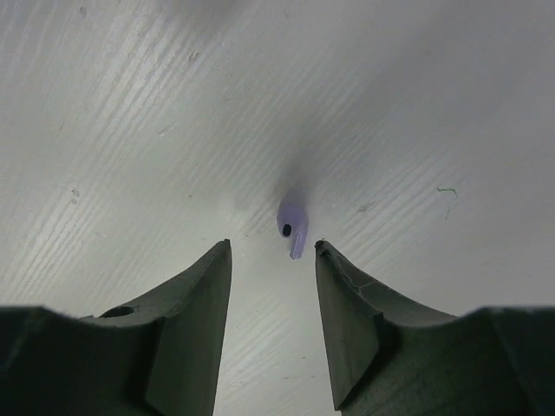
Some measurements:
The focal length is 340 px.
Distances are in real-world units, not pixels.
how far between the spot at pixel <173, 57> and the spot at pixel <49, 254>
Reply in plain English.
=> The Euclidean distance from the spot at pixel <173, 57> to the spot at pixel <49, 254> measures 5in.
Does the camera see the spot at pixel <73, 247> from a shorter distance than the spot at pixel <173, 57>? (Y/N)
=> N
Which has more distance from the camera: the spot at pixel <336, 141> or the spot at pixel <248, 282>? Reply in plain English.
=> Of the spot at pixel <248, 282> and the spot at pixel <336, 141>, the one farther from the camera is the spot at pixel <248, 282>.
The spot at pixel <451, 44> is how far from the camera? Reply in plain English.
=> In this image, the depth of the spot at pixel <451, 44> is roughly 5in.
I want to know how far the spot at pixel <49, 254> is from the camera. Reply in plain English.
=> Looking through the camera, the spot at pixel <49, 254> is about 7in away.
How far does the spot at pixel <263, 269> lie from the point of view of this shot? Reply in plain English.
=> Measured from the camera, the spot at pixel <263, 269> is 7in away.
